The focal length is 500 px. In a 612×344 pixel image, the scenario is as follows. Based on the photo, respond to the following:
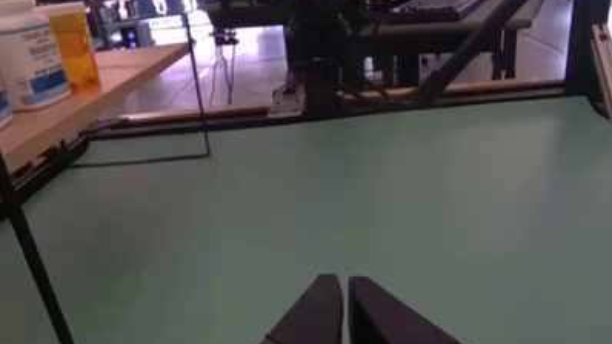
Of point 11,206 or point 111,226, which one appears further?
point 111,226

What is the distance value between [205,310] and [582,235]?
1.038 feet

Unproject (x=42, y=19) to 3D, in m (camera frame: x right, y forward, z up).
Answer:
(-0.196, 0.375, 0.113)

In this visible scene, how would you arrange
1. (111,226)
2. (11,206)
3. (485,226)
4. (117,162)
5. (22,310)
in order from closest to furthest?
1. (11,206)
2. (22,310)
3. (485,226)
4. (111,226)
5. (117,162)

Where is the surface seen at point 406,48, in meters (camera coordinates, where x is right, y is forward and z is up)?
(0.226, 1.148, 0.276)

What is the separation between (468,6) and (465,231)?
92.6 centimetres

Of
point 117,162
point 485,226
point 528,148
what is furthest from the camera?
point 117,162

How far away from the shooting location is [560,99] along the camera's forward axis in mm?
771

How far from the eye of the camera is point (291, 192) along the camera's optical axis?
1.820 ft

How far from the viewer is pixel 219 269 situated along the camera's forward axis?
423mm

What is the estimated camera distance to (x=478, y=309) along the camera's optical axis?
34.3cm

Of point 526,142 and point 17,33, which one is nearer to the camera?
point 17,33

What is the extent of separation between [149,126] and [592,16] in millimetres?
681

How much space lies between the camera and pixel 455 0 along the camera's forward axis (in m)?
1.290

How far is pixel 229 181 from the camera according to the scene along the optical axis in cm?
60.1

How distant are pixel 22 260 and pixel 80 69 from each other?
195 mm

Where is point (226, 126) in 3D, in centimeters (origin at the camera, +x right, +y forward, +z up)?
(-12.6, 80.0, 7.1)

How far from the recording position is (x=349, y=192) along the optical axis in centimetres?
53.9

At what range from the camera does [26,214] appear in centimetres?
57.5

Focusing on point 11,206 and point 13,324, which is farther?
point 13,324

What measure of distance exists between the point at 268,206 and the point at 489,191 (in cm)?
22.9

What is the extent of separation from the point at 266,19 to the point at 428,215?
10.96 inches

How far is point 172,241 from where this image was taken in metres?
0.479
